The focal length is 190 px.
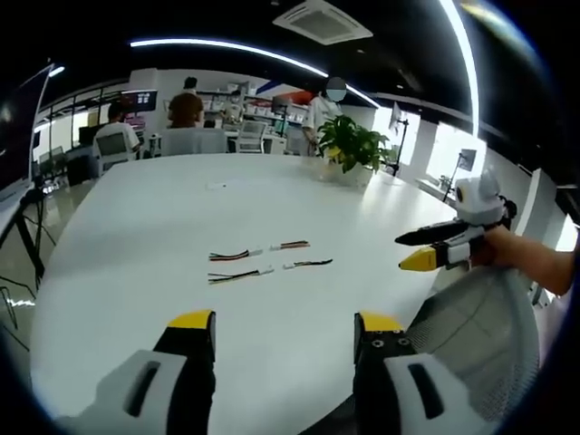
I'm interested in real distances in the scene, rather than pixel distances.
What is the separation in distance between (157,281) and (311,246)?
286 millimetres

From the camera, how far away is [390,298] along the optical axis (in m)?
0.276

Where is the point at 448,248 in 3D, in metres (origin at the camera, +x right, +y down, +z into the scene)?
(0.205, 0.032, 0.183)

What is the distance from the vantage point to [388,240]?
0.459m

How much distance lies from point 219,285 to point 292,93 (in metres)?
6.377

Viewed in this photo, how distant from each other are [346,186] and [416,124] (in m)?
5.392

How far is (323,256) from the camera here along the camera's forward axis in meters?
0.354

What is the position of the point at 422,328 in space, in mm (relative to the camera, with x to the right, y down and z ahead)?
(213, 166, 216)

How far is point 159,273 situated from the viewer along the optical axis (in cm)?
23.4

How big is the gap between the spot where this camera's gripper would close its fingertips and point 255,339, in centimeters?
10.9

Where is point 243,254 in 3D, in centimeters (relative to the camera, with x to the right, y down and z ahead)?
(-7.9, 5.0, 31.5)

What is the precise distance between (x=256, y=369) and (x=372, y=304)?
0.197 metres

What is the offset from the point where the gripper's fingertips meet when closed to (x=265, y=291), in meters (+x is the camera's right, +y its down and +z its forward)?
(-0.031, 0.044, 0.133)

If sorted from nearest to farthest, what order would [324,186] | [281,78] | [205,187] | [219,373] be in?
[219,373] → [205,187] → [324,186] → [281,78]

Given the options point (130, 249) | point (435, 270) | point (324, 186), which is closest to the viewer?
point (130, 249)

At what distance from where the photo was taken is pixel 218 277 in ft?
0.855

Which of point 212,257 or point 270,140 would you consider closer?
point 212,257

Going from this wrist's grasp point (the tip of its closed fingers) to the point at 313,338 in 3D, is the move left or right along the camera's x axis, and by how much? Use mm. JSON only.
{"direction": "right", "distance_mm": 31}

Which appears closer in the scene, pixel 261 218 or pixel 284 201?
pixel 261 218

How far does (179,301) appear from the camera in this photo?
20.6 cm

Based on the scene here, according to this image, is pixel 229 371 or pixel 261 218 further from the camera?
pixel 261 218

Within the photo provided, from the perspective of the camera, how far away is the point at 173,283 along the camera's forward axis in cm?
22.8

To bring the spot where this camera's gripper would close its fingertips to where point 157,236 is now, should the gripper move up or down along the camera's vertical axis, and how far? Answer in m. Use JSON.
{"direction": "up", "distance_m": 0.026}

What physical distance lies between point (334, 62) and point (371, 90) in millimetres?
1535

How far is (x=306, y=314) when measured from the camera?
23.4 cm

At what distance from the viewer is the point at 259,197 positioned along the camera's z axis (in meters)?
0.554

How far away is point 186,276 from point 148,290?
6.5 centimetres
